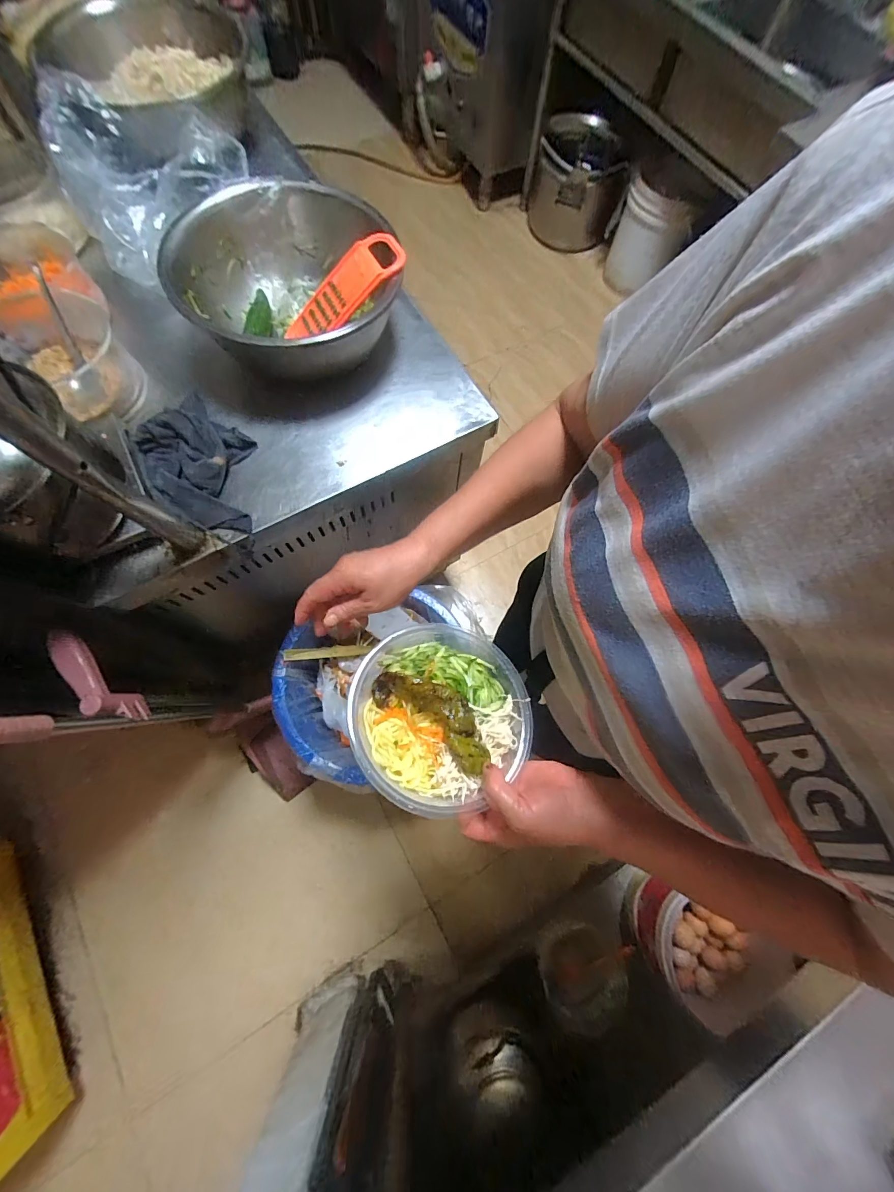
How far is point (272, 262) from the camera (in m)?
0.569
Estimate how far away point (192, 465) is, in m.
0.566
